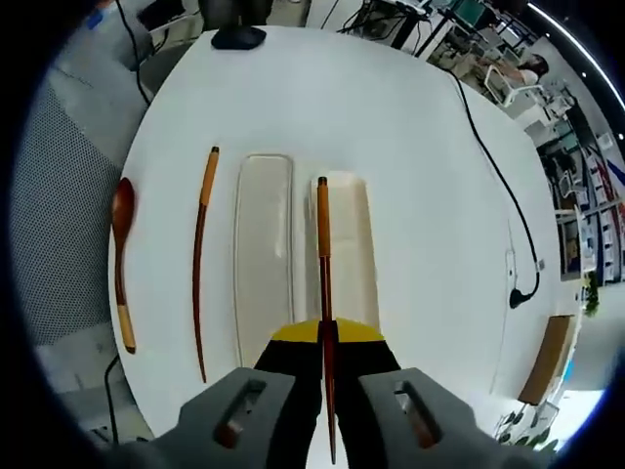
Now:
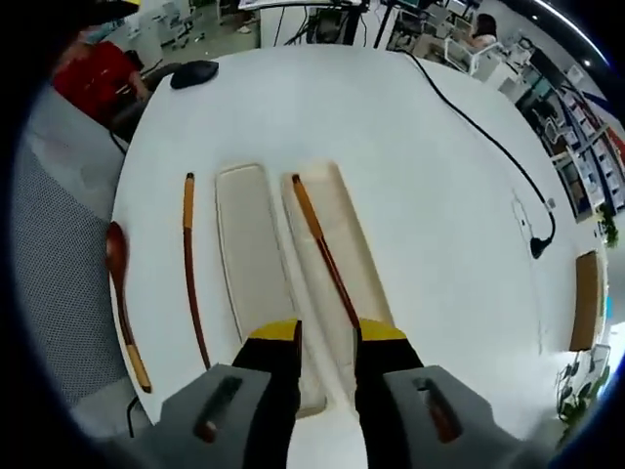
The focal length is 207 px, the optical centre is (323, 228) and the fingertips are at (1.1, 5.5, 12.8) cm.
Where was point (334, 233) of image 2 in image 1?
[344, 247]
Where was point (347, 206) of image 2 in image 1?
[362, 224]
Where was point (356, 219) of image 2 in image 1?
[370, 238]
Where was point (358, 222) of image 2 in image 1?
[369, 242]
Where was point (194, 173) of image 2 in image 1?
[219, 148]
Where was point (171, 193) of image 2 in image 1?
[190, 162]
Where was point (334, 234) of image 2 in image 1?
[343, 249]
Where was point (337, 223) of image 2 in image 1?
[349, 238]
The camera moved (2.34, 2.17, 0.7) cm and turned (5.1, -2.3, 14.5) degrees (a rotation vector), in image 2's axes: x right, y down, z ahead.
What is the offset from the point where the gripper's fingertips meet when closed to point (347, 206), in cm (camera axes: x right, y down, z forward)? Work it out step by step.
Same point in image 1: (362, 224)
Lens distortion: small
Without the rotation = (362, 224) rotated by (-5.1, 2.3, -14.5) degrees = (371, 232)
Disparity in y = 232 − 206 = 26 px
Pixels from centre = 232 − 228 = 4 px
Depth = (focal length × move down − pixels from centre × move ahead) / disparity = (207 × 2.17 − 4 × 0.7) / 26 = (449.19 − 2.8) / 26 = 446.39 / 26 = 17.2 cm
Right of the camera = (x − centre x) × depth / focal length = (347 − 323) × 17.2 / 207 = 2.0 cm
Down from the camera = (y − centre y) × depth / focal length = (206 − 228) × 17.2 / 207 = -1.8 cm
Offset = (right, down, depth) − fingertips = (2.0, -1.8, 17.2) − (1.1, 5.5, 12.8) = (0.9, -7.3, 4.4) cm
If I closed now, would that point be between the fingertips? no
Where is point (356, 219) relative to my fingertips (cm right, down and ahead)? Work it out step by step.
Same point in image 1: (370, 238)
Lens distortion: small
Without the rotation = (370, 238) rotated by (-5.1, 2.3, -14.5) degrees = (382, 243)
Disparity in x = 382 − 356 = 26 px
Pixels from centre = 382 − 323 = 59 px
Depth = (focal length × move right − pixels from centre × move ahead) / disparity = (207 × 2.34 − 59 × 0.7) / 26 = (484.38 − 41.3) / 26 = 443.08 / 26 = 17.0 cm
Right of the camera = (x − centre x) × depth / focal length = (356 − 323) × 17.0 / 207 = 2.7 cm
Down from the camera = (y − centre y) × depth / focal length = (219 − 228) × 17.0 / 207 = -0.7 cm
Offset = (right, down, depth) − fingertips = (2.7, -0.7, 17.0) − (1.1, 5.5, 12.8) = (1.6, -6.2, 4.2) cm
If I closed now, would that point be between the fingertips? no
